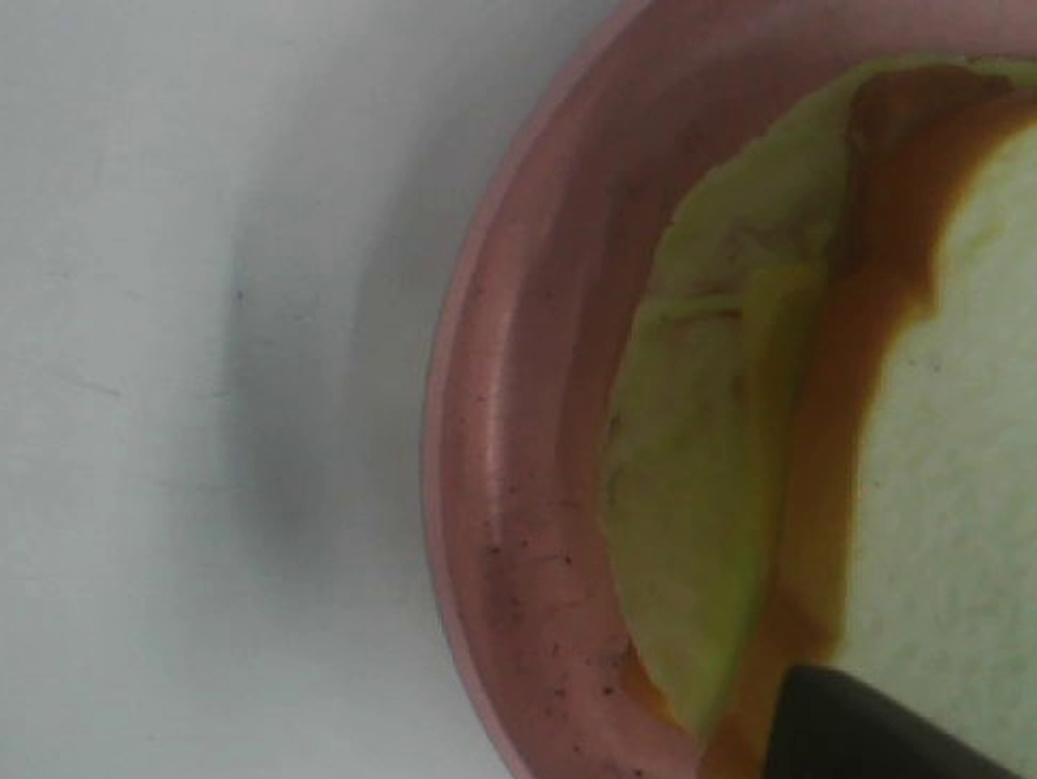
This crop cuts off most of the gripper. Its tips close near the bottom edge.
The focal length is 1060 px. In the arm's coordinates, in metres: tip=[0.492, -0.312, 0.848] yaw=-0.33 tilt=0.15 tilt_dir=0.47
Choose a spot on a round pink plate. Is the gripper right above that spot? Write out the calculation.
Round pink plate: pixel (506, 579)
Spot straight below the gripper: (305, 505)
Offset right in the picture ≈ 0.039 m
Offset up in the picture ≈ -0.013 m
Picture right, in the arm's axes = (cos(yaw), sin(yaw)) = (cos(-0.33), sin(-0.33)) = (0.946, -0.324)
Picture up, in the arm's axes = (-sin(yaw), cos(yaw)) = (0.324, 0.946)
Move = offset right × picture right + offset up × picture up = 0.039 × (0.946, -0.324) + (-0.013) × (0.324, 0.946) = (0.033, -0.025) m
Goal = tip + move = (0.492, -0.312) + (0.033, -0.025) = (0.525, -0.337) m
Distance to move = √(0.033² + (-0.025)²) = 0.041 m
Lined up (within 0.02 m)? 0.041 ≥ 0.02, so no
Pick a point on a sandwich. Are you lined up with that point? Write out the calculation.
Sandwich: pixel (954, 449)
Spot straight below the gripper: (305, 505)
Offset right in the picture ≈ 0.098 m
Offset up in the picture ≈ 0.023 m
Picture right, in the arm's axes = (cos(yaw), sin(yaw)) = (cos(-0.33), sin(-0.33)) = (0.946, -0.324)
Picture up, in the arm's axes = (-sin(yaw), cos(yaw)) = (0.324, 0.946)
Move = offset right × picture right + offset up × picture up = 0.098 × (0.946, -0.324) + 0.023 × (0.324, 0.946) = (0.100, -0.010) m
Goal = tip + move = (0.492, -0.312) + (0.100, -0.010) = (0.592, -0.322) m
Distance to move = √(0.100² + (-0.010)²) = 0.100 m
Lined up (within 0.02 m)? 0.100 ≥ 0.02, so no
